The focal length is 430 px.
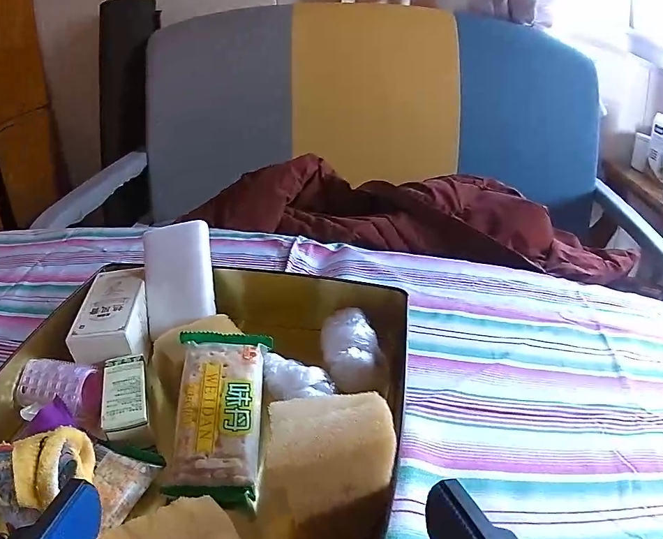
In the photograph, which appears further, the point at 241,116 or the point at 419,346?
the point at 241,116

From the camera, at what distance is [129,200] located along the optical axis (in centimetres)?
105.6

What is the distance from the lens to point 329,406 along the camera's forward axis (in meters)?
0.20

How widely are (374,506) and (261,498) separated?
7.2 cm

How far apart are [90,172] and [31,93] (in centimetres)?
38.1

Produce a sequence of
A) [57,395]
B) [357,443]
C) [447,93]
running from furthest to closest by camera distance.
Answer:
1. [447,93]
2. [57,395]
3. [357,443]

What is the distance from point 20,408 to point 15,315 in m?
0.19

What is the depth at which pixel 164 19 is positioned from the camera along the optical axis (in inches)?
41.88

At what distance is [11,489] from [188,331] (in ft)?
0.56

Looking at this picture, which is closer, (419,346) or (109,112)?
(419,346)

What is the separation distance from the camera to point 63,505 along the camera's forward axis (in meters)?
0.07

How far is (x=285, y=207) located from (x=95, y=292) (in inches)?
13.77

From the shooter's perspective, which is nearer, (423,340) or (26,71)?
(423,340)

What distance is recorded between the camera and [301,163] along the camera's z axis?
66.1cm

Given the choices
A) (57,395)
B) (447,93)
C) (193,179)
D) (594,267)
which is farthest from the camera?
(193,179)

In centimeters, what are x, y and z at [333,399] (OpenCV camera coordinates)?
(0.2, 6.3, 20.3)

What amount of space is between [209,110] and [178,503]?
3.162 feet

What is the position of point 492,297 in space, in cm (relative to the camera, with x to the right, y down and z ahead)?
(17.2, 2.4, 43.6)

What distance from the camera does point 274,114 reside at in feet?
3.13

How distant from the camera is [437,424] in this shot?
0.933ft

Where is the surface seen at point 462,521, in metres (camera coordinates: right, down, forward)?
(0.031, 0.053, 0.080)

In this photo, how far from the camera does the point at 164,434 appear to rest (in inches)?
9.38

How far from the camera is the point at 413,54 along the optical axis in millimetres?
889
